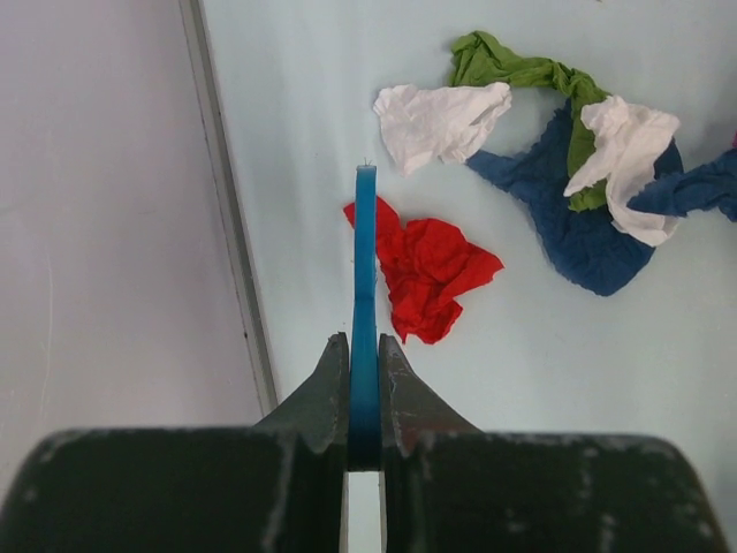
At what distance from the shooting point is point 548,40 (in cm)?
26.2

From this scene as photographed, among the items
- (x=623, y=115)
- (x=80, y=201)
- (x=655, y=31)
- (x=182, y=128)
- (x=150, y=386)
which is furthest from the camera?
(x=182, y=128)

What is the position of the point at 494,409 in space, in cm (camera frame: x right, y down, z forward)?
(8.3, 8.8, 30.6)

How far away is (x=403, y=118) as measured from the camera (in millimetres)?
280

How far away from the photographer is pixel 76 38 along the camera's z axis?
279 millimetres

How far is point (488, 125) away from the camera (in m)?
0.259

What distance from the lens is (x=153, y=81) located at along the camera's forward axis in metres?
0.333

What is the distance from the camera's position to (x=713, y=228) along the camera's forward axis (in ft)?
0.828

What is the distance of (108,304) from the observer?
0.281 meters

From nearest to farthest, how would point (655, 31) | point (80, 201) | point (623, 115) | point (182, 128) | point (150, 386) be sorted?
point (623, 115) < point (655, 31) < point (80, 201) < point (150, 386) < point (182, 128)

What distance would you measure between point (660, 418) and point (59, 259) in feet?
1.216

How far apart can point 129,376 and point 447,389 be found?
0.693 feet

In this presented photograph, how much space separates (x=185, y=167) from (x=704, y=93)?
1.140 feet

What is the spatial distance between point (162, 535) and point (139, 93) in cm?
35.8

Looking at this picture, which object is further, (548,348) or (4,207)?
(548,348)

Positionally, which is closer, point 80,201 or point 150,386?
point 80,201

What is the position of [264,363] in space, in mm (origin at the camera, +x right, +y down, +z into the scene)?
(-87, 67, 362)

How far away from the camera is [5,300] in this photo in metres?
0.225

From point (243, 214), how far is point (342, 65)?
0.129 m

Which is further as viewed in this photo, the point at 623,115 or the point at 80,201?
the point at 80,201

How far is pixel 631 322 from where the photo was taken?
0.272m

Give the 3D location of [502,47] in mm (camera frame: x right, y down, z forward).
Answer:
(77, -136, 263)

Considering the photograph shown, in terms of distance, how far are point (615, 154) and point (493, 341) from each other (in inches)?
5.29
